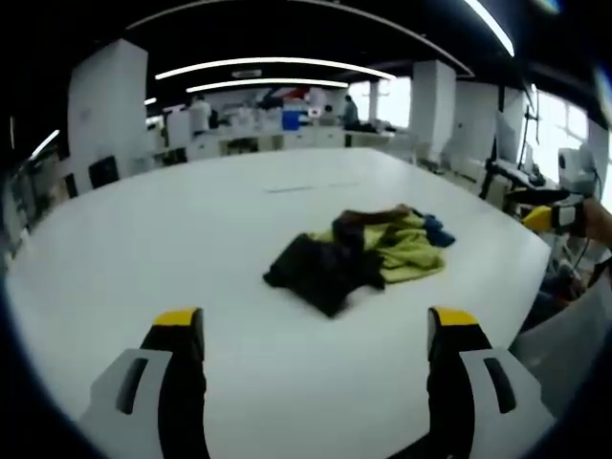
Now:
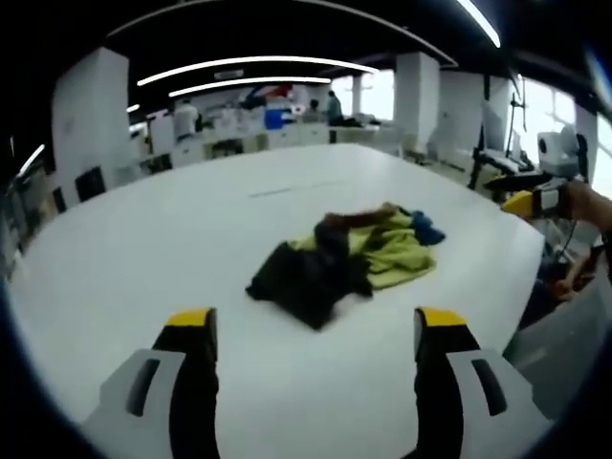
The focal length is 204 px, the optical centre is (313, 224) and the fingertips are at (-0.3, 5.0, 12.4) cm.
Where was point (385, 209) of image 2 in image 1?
[399, 210]
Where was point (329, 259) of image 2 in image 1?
[345, 251]
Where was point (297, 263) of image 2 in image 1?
[315, 254]
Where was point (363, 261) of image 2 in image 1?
[377, 256]
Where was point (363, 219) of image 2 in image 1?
[379, 217]
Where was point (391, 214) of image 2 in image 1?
[405, 215]
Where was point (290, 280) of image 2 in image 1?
[307, 269]
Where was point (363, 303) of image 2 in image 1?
[376, 295]
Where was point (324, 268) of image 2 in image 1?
[340, 260]
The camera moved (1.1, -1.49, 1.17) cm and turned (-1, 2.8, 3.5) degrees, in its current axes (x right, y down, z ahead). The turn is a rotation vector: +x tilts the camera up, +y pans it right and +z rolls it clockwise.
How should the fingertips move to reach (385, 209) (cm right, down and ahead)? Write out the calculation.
In image 1: (399, 210)
Lens distortion: small
With the camera's turn undone = (399, 210) rotated by (1, -2.8, -3.5) degrees = (387, 202)
Shift in y = 202 − 209 = -7 px, too small to triangulate
Depth ≈ 30.9 cm
Right of the camera ≈ 11.5 cm
Down from the camera ≈ -2.3 cm
Offset = (right, down, depth) − fingertips = (11.5, -2.3, 30.9) − (-0.3, 5.0, 12.4) = (11.8, -7.3, 18.5) cm
Between the fingers? no
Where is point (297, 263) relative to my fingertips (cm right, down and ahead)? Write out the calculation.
In image 1: (315, 254)
Lens distortion: too large to triangulate
Depth ≈ 23.7 cm
Right of the camera = (x − centre x) × depth ÷ focal length = (297 − 313) × 23.7 ÷ 204 = -1.9 cm
Down from the camera = (y − centre y) × depth ÷ focal length = (263 − 224) × 23.7 ÷ 204 = 4.5 cm
Offset = (right, down, depth) − fingertips = (-1.9, 4.5, 23.7) − (-0.3, 5.0, 12.4) = (-1.6, -0.5, 11.3) cm
Between the fingers? no
